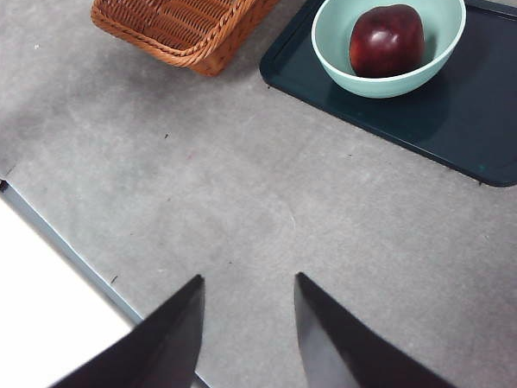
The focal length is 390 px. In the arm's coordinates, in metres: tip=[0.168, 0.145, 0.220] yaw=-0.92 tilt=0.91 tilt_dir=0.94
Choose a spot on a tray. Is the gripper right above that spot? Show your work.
Tray: at (448, 117)
Going straight down, the gripper lands at: (339, 352)
Gap right in the image: about 0.111 m
Gap up in the image: about 0.182 m
Image right, in the arm's axes = (cos(yaw), sin(yaw)) = (cos(-0.92), sin(-0.92)) = (0.606, -0.796)
Image up, in the arm's axes = (-sin(yaw), cos(yaw)) = (0.796, 0.606)
Move = gap right * image right + gap up * image up = 0.111 * (0.606, -0.796) + 0.182 * (0.796, 0.606) = (0.212, 0.022) m
New position = tip + move = (0.168, 0.145) + (0.212, 0.022) = (0.380, 0.167) m
Length of the move = sqrt(0.212^2 + 0.022^2) = 0.213 m
Lined up (within 0.02 m)? 0.213 >= 0.02, so no
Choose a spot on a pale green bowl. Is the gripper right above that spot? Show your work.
Pale green bowl: at (385, 87)
Going straight down, the gripper lands at: (339, 352)
Gap right in the image: about 0.063 m
Gap up in the image: about 0.186 m
Image right, in the arm's axes = (cos(yaw), sin(yaw)) = (cos(-0.92), sin(-0.92)) = (0.606, -0.796)
Image up, in the arm's axes = (-sin(yaw), cos(yaw)) = (0.796, 0.606)
Move = gap right * image right + gap up * image up = 0.063 * (0.606, -0.796) + 0.186 * (0.796, 0.606) = (0.186, 0.063) m
New position = tip + move = (0.168, 0.145) + (0.186, 0.063) = (0.354, 0.208) m
Length of the move = sqrt(0.186^2 + 0.063^2) = 0.196 m
Lined up (within 0.02 m)? 0.196 >= 0.02, so no
